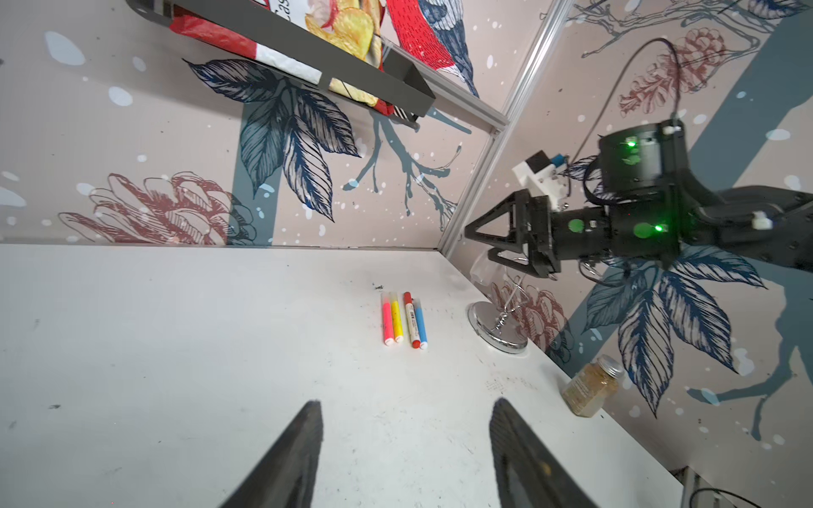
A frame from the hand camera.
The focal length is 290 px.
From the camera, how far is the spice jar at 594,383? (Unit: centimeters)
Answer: 53.0 centimeters
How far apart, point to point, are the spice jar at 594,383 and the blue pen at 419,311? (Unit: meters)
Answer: 0.348 meters
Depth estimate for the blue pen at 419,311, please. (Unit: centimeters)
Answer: 60.7 centimeters
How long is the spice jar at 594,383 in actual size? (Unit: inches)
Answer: 4.8 inches
